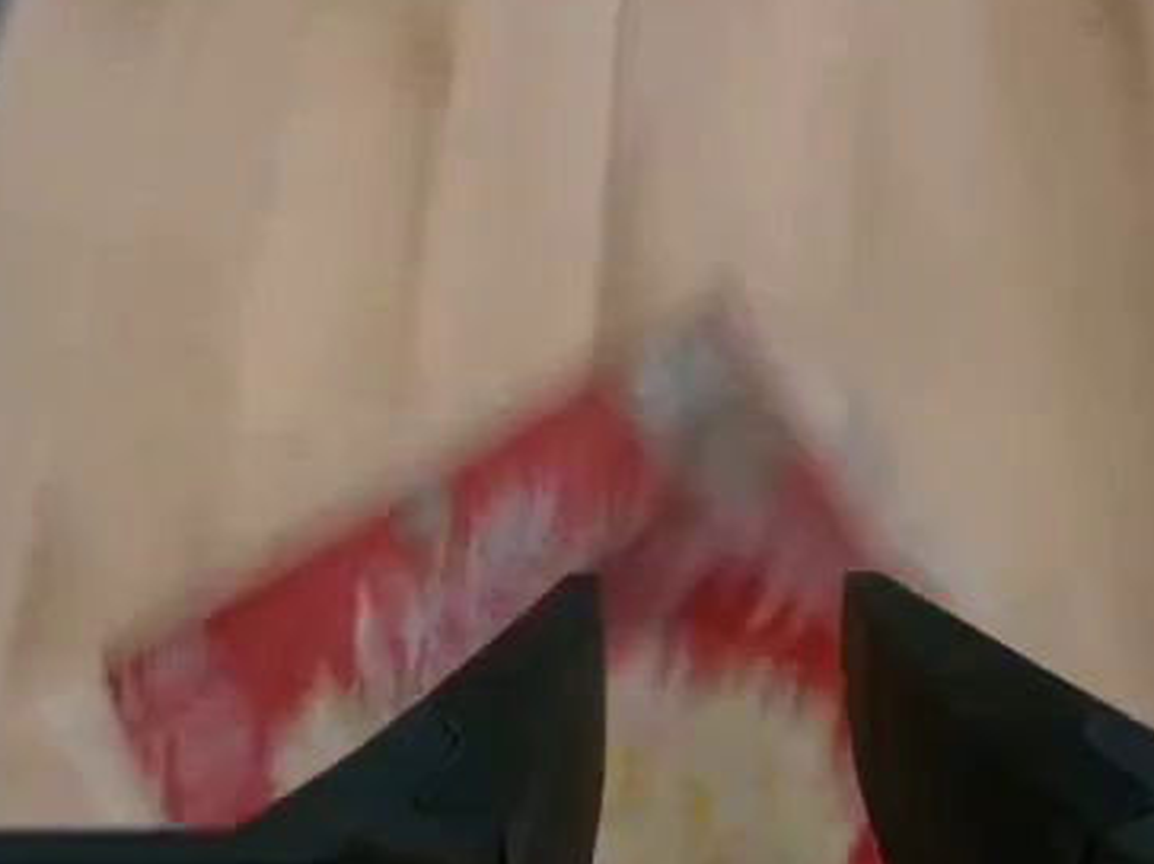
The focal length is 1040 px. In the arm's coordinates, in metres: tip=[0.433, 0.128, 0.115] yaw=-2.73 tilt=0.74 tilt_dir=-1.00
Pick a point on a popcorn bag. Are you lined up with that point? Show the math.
Popcorn bag: pixel (655, 486)
Where the gripper would land, going straight down: (764, 715)
Gap right in the image ~ -0.023 m
Gap up in the image ~ 0.050 m
Image right, in the arm's axes = (cos(yaw), sin(yaw)) = (cos(-2.73), sin(-2.73)) = (-0.916, -0.400)
Image up, in the arm's axes = (-sin(yaw), cos(yaw)) = (0.400, -0.916)
Move = gap right * image right + gap up * image up = -0.023 * (-0.916, -0.400) + 0.050 * (0.400, -0.916) = (0.041, -0.037) m
Target = tip + move = (0.433, 0.128) + (0.041, -0.037) = (0.474, 0.091) m
Length of the move = sqrt(0.041**2 + (-0.037)**2) = 0.055 m
Lined up (within 0.02 m)? 0.055 >= 0.02, so no
